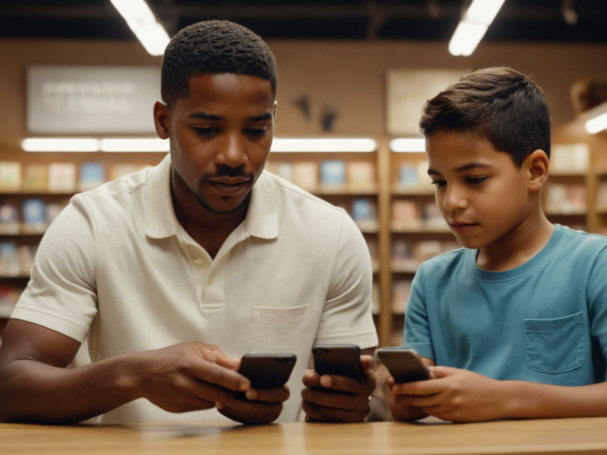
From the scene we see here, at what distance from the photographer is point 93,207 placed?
4.81 feet

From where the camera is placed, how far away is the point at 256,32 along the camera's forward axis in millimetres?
6835

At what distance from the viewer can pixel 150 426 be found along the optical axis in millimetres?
1012

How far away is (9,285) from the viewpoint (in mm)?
6012

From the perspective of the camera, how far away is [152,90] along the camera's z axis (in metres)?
6.52

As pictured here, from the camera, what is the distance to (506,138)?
4.17ft

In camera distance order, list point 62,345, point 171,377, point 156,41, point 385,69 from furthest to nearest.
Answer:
point 385,69
point 156,41
point 62,345
point 171,377

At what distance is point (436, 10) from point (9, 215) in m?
4.74

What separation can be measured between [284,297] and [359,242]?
10.0 inches

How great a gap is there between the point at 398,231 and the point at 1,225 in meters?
3.92

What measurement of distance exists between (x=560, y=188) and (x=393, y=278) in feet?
6.26

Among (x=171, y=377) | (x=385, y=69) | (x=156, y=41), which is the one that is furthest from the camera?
(x=385, y=69)

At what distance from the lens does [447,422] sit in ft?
3.28

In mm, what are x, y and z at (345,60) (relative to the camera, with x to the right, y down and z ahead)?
(476, -1866, 6553)

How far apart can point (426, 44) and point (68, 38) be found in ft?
13.3

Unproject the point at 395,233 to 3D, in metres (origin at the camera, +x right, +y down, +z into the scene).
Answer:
(0.96, 0.06, 6.09)

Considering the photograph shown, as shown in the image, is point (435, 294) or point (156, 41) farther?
point (156, 41)

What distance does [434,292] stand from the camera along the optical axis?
1409mm

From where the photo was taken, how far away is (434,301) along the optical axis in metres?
1.40

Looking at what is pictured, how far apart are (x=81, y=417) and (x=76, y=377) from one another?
3.0 inches

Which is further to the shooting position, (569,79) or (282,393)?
(569,79)

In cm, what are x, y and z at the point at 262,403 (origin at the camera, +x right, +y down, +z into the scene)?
(-7, 30, 100)

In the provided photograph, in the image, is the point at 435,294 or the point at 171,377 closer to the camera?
the point at 171,377
